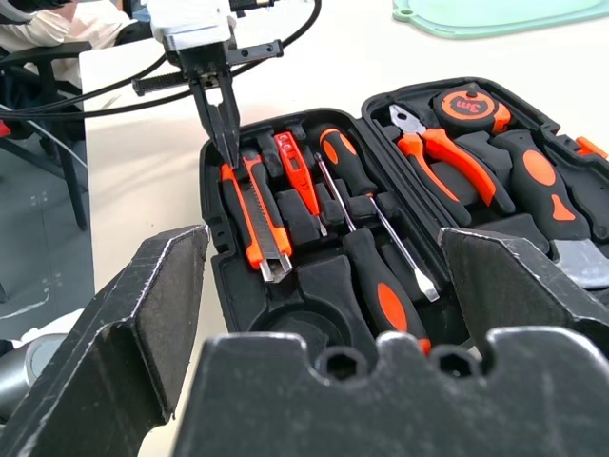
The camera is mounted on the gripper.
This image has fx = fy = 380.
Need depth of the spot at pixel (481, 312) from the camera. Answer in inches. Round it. 3in.
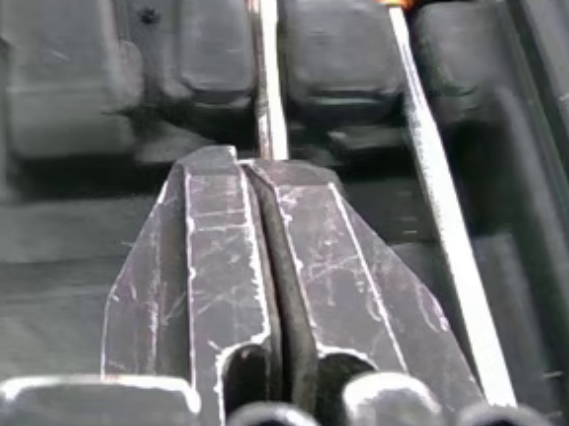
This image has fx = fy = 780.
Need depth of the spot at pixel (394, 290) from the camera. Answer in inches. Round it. 3in.
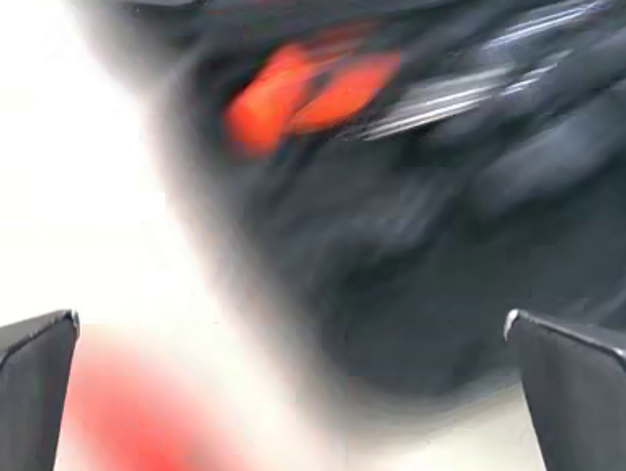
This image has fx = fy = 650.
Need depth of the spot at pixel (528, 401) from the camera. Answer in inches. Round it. 4in.
